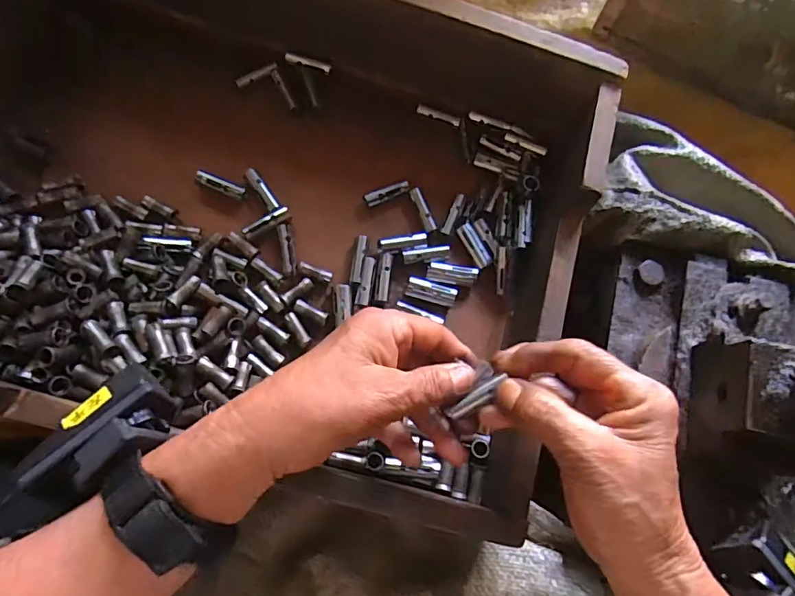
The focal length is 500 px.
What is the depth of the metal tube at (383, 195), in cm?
39.1
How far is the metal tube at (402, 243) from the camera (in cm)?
38.1
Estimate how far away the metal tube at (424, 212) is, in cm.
39.2
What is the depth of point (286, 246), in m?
0.368
